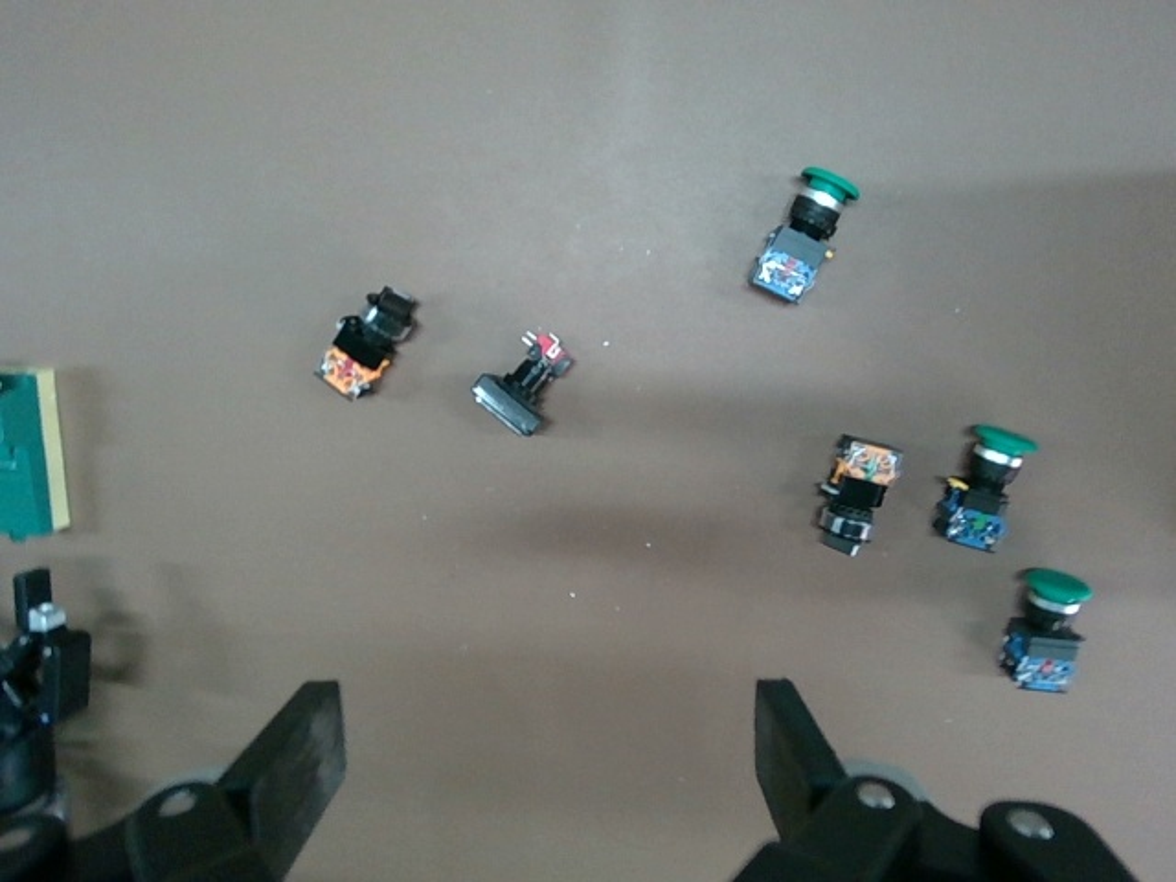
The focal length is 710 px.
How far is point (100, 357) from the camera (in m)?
0.51
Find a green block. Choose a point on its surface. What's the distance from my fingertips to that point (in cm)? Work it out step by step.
Where the fingertips would meet: at (545, 702), depth ≈ 16.4 cm
Green block: at (33, 504), depth ≈ 50.7 cm
Ahead = object depth - fingertip depth = 50.7 - 16.4 = 34.3 cm
Right of the fingertips ≈ -39.1 cm
Down from the fingertips ≈ -1.6 cm
Straight-line distance = √(ahead² + right² + down²) = √(34.3² + (-39.1)² + (-1.6)²) = 52.0 cm
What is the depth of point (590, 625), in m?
0.52
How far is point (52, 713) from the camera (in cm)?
52.0
